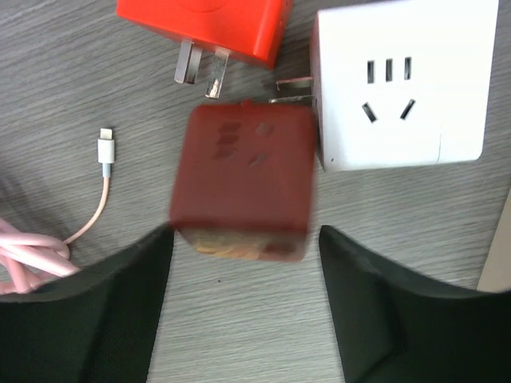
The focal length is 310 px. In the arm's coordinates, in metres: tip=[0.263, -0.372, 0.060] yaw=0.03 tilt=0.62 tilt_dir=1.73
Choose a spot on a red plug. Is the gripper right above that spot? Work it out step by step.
Red plug: pixel (242, 29)
Where the gripper would land: (249, 231)
Error right in the picture ≈ 0.000 m
Error up in the picture ≈ 0.084 m
Picture right, in the arm's axes = (cos(yaw), sin(yaw)) = (cos(0.03), sin(0.03)) = (1.000, 0.030)
Picture up, in the arm's axes = (-sin(yaw), cos(yaw)) = (-0.030, 1.000)
Move = error right × picture right + error up × picture up = 0.000 × (1.000, 0.030) + 0.084 × (-0.030, 1.000) = (-0.003, 0.084) m
Goal = tip + move = (0.263, -0.372) + (-0.003, 0.084) = (0.260, -0.288) m
Distance to move = √((-0.003)² + 0.084²) = 0.084 m
Lined up (within 0.02 m)? 0.084 ≥ 0.02, so no
